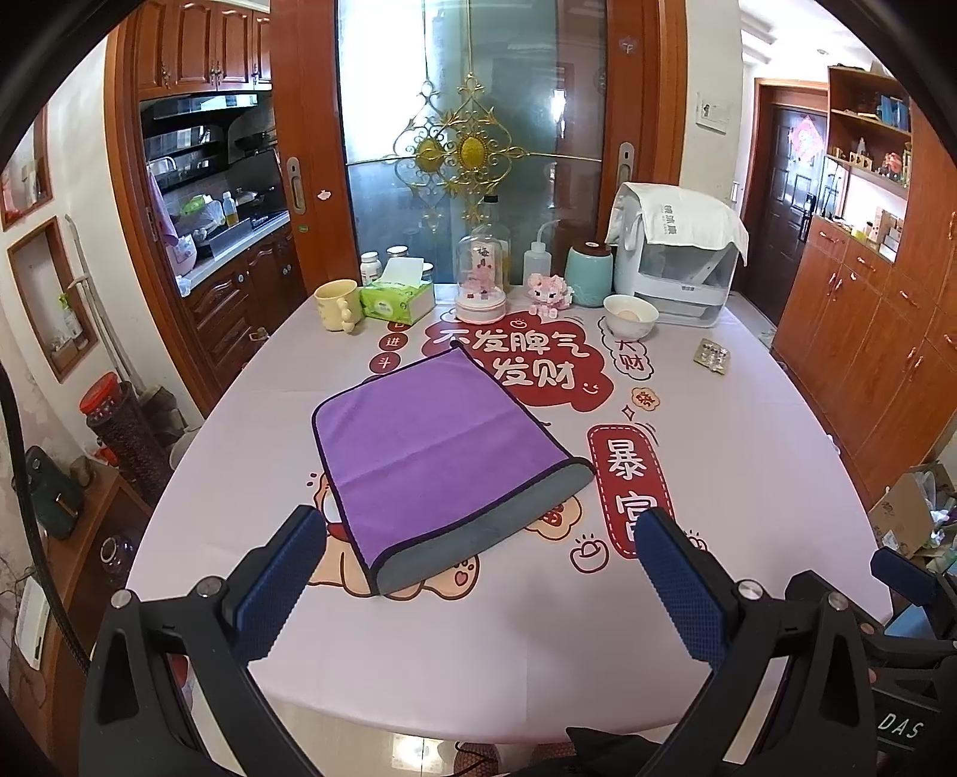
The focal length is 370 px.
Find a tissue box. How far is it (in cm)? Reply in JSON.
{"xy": [383, 300], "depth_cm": 72.0}
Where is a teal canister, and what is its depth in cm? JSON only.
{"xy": [590, 260], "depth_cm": 71.4}
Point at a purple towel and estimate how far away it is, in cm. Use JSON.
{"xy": [436, 465], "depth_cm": 46.6}
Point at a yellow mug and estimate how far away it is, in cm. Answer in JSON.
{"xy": [337, 297], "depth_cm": 66.3}
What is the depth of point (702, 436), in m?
0.49
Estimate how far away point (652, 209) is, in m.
0.57
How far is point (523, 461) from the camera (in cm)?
46.8
